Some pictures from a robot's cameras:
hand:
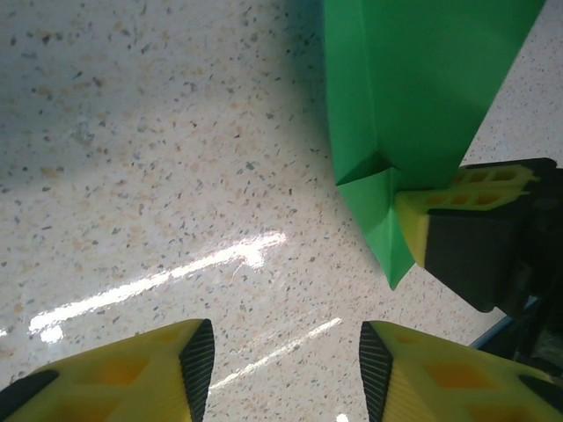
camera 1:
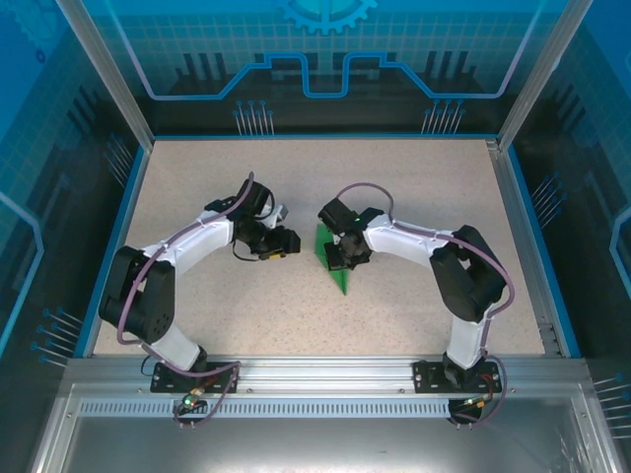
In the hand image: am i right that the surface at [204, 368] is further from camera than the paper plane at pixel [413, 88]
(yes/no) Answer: No
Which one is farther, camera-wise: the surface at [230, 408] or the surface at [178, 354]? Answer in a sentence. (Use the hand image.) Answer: The surface at [230, 408] is more distant.
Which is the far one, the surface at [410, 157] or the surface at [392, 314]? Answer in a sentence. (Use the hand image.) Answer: The more distant is the surface at [392, 314].
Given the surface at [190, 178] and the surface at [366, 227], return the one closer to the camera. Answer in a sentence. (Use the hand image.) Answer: I'd say the surface at [190, 178].
